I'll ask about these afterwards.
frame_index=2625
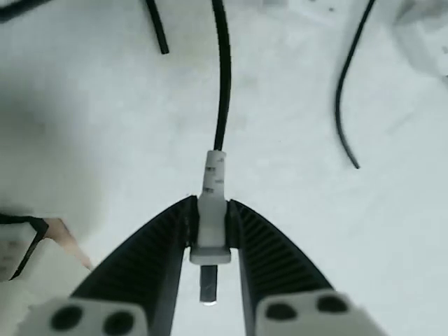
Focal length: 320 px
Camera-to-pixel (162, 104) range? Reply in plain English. I'd estimate 19.6 cm.
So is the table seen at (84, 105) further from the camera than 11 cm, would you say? Yes.
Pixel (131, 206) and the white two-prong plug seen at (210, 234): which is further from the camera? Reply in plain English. Pixel (131, 206) is deeper.
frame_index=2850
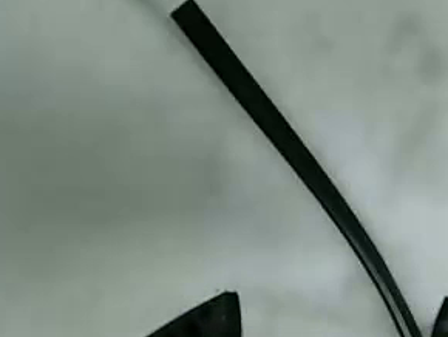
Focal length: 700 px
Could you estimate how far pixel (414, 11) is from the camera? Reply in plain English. Close to 14.5 cm.
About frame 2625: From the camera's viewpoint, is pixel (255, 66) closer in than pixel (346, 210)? Yes.
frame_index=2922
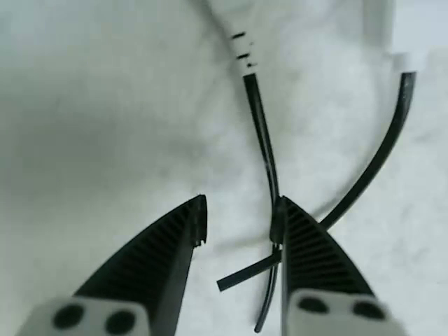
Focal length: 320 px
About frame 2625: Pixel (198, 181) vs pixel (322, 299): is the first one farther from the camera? Yes.
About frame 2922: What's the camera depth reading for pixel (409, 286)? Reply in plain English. Pixel (409, 286) sits about 16.6 cm away.
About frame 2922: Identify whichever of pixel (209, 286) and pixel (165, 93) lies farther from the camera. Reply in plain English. Looks like pixel (209, 286).
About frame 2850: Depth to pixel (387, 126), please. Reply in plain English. About 14.8 cm from the camera.
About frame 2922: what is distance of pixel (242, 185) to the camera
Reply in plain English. Close to 14.6 cm.
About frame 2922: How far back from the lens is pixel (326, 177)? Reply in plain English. Around 14.8 cm.
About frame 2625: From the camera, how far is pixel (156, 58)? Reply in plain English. It's about 18.8 cm away.
